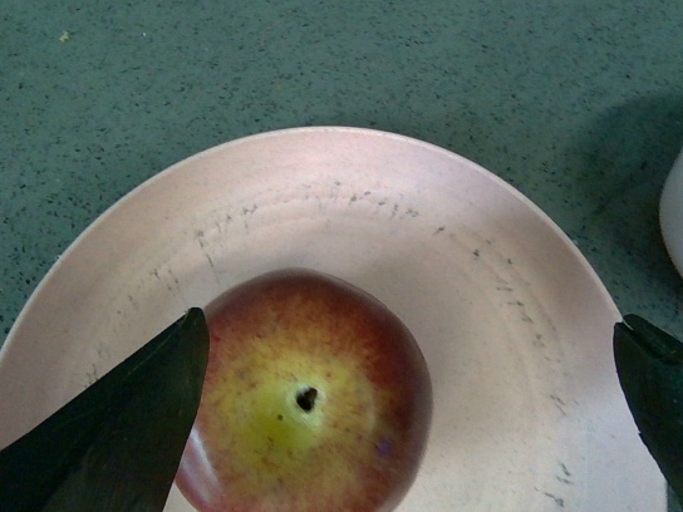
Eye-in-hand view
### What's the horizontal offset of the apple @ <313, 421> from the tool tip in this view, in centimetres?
2.0 centimetres to the left.

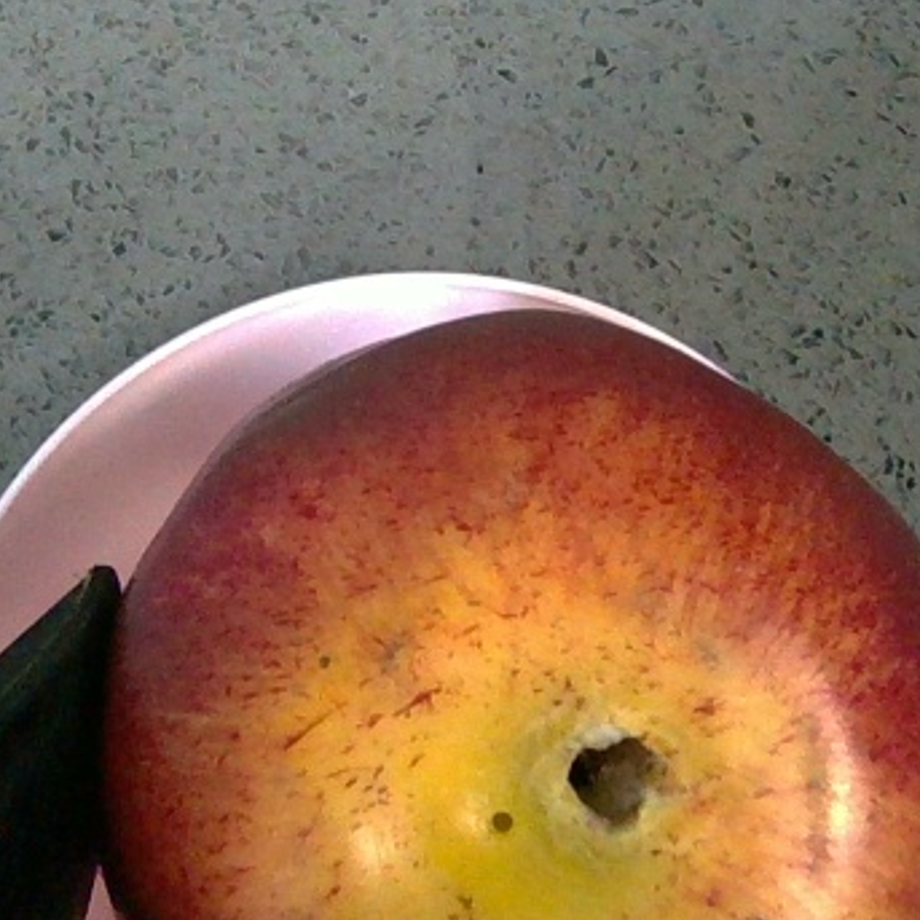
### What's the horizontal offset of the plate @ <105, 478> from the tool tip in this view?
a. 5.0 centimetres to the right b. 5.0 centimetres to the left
b. 5.0 centimetres to the left

